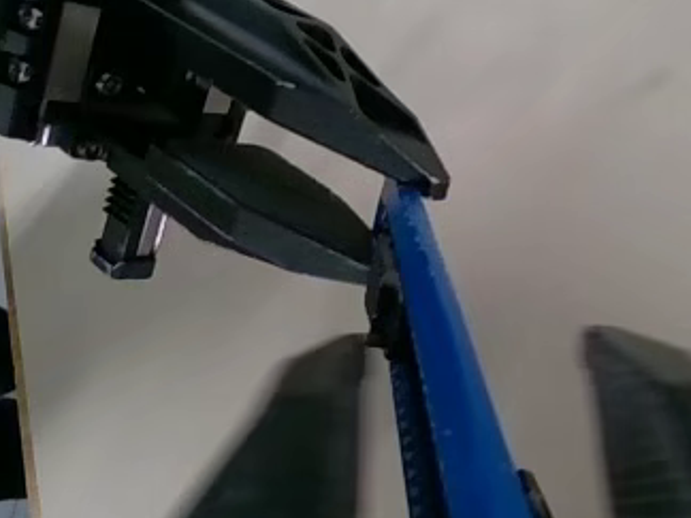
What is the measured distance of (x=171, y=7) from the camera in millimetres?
149

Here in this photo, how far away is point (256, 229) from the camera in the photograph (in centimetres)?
14.3

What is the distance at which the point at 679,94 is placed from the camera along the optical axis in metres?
0.193

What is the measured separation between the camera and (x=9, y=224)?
1.006 feet

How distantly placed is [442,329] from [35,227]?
0.237 meters

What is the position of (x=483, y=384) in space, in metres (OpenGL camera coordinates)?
(0.014, -0.013, -0.083)

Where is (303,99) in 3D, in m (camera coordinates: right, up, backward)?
(-0.006, 0.025, -0.135)

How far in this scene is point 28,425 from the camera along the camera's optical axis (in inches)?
10.52

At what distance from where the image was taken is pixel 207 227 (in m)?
0.149

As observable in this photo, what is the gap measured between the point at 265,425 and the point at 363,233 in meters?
0.073

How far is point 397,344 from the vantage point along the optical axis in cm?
10.8

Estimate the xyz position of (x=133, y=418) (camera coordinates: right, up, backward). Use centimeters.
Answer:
(-6.0, -4.6, -24.7)

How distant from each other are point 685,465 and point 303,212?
9.2cm

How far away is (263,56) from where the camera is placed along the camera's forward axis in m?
0.140

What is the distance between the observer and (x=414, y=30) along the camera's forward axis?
0.244m
